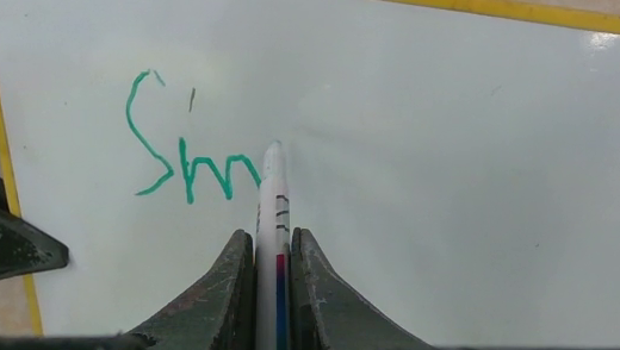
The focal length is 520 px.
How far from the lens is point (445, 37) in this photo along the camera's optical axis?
0.187 metres

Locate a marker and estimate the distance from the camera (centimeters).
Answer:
(273, 177), 17.9 centimeters

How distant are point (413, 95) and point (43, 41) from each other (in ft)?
0.514

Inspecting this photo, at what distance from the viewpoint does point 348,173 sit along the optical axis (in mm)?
217

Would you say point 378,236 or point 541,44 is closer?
point 541,44

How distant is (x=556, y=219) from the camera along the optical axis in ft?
0.690

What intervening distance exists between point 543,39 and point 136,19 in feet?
0.504

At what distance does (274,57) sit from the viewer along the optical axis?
0.661 ft

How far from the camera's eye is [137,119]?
0.226 meters

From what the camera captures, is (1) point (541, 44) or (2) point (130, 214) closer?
(1) point (541, 44)

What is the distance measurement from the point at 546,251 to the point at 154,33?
18.4 cm

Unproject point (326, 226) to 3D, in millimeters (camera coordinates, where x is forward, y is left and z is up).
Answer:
(228, -7, -23)

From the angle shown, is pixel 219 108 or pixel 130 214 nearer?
pixel 219 108

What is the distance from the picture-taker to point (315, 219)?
0.744 ft

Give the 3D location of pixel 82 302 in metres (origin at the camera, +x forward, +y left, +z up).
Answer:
(0.295, 0.133, -0.075)

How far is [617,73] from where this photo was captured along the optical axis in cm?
18.2

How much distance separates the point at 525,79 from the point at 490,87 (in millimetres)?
12

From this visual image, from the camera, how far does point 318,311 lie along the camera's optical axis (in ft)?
0.281
